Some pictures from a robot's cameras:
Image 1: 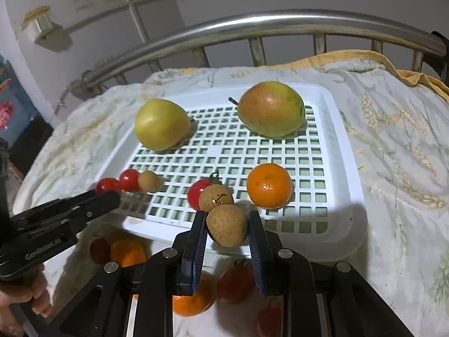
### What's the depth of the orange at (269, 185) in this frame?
About 158 mm

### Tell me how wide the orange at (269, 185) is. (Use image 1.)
About 41 mm

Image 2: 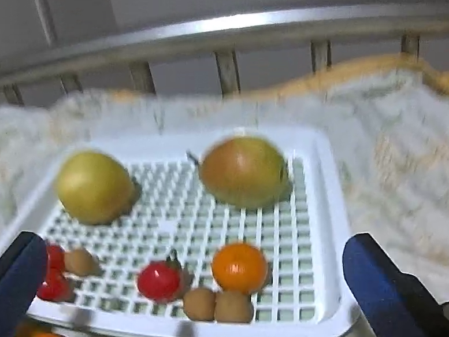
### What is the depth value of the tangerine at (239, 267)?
About 236 mm

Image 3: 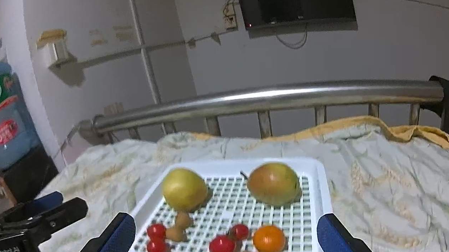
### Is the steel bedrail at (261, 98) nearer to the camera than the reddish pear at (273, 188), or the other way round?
The reddish pear

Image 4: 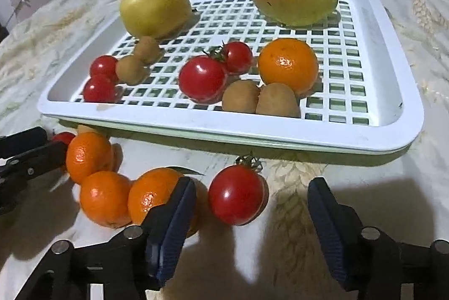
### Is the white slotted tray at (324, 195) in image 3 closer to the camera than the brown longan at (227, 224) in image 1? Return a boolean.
False

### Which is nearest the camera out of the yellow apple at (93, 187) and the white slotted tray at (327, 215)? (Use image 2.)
The white slotted tray

